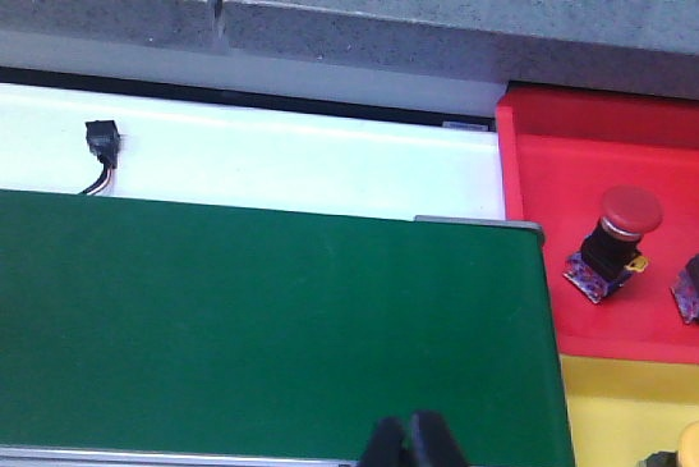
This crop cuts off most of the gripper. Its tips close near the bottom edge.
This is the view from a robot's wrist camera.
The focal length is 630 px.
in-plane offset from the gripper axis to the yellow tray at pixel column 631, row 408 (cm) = 13.3 right and 13.0 down
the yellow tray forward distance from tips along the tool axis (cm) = 23.8
